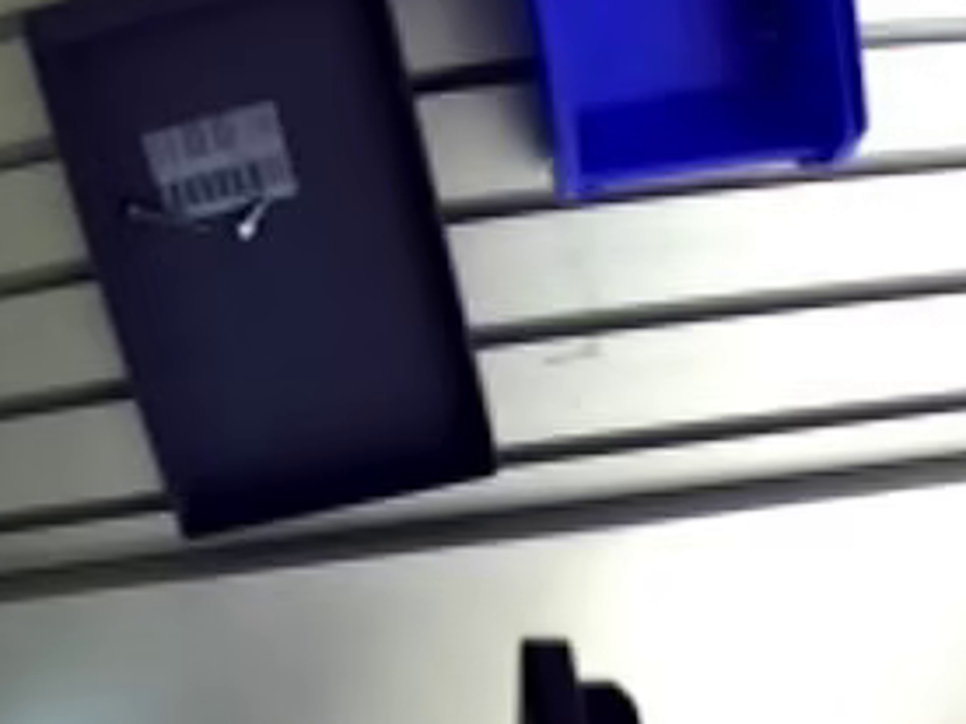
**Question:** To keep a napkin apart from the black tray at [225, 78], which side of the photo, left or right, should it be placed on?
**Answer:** right

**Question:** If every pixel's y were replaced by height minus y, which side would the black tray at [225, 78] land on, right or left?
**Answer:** left

